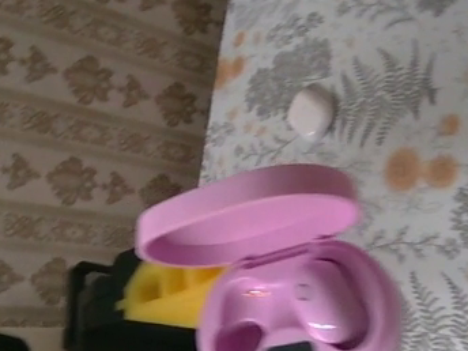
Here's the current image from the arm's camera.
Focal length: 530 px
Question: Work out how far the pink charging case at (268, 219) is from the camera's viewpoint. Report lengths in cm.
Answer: 14.1 centimetres

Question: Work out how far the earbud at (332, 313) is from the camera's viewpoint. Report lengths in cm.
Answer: 12.8 centimetres

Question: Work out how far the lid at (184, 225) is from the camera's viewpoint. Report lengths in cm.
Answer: 12.2 centimetres

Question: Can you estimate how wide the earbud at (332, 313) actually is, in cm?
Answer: 1.5 centimetres

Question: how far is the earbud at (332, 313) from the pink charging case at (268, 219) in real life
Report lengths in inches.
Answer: 1.2 inches

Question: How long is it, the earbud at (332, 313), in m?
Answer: 0.021 metres

